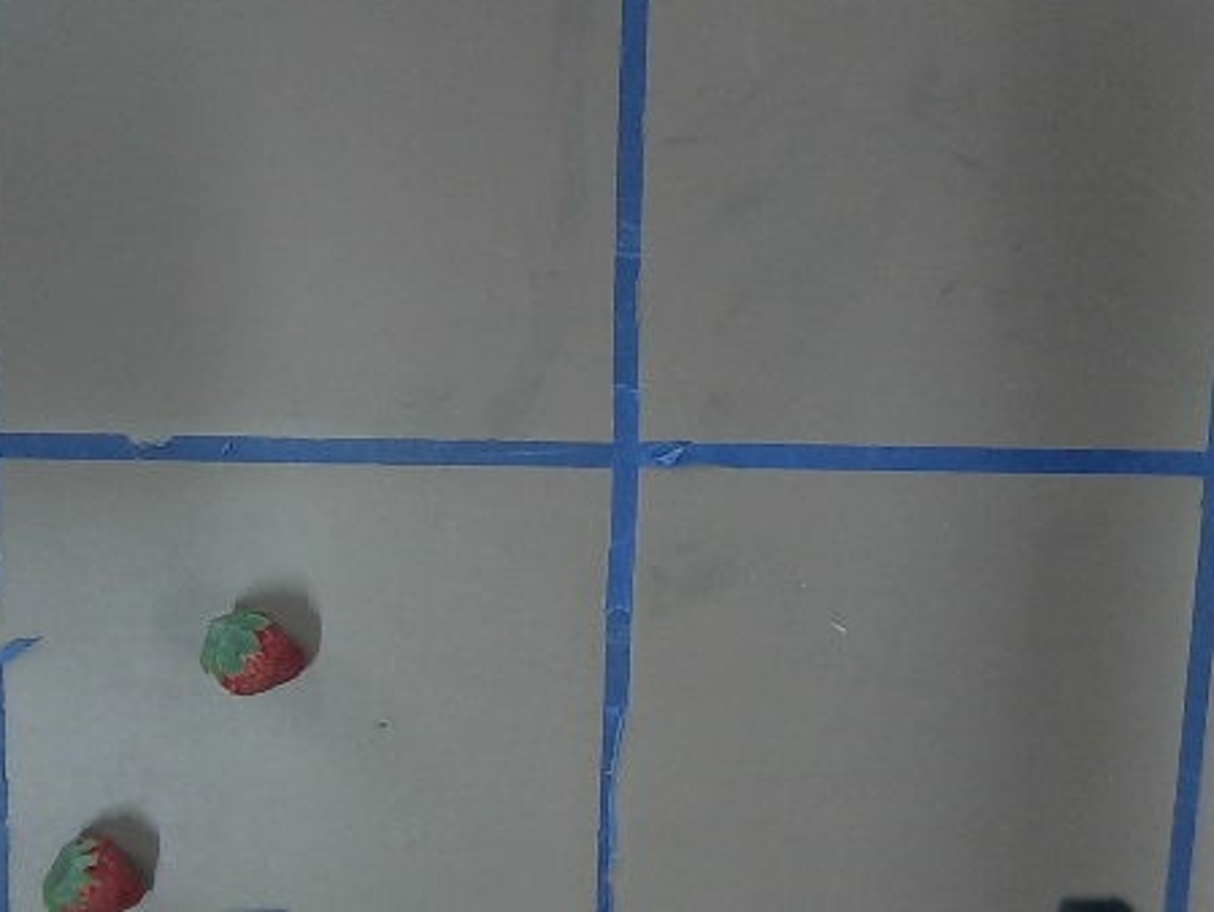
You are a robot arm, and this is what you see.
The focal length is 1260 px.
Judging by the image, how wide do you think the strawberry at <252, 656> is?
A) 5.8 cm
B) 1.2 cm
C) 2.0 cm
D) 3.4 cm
D
